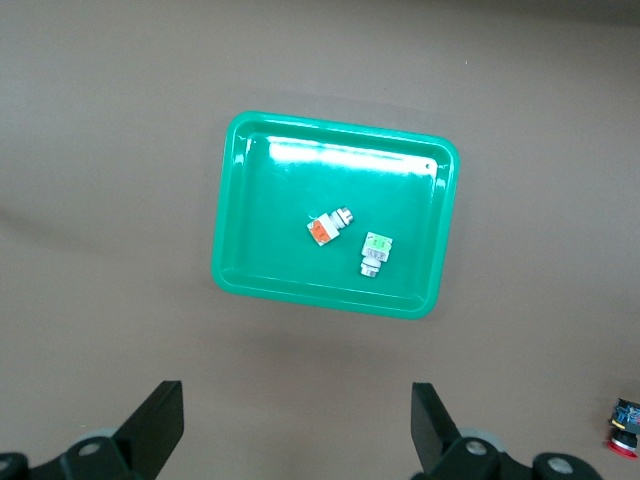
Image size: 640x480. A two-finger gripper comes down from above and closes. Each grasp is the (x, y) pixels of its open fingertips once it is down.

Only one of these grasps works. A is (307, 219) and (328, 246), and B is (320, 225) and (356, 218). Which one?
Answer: A

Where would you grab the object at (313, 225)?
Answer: [[320, 207], [341, 239]]

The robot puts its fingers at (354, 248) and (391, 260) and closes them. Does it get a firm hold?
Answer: Yes

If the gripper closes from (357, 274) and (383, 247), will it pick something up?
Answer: No

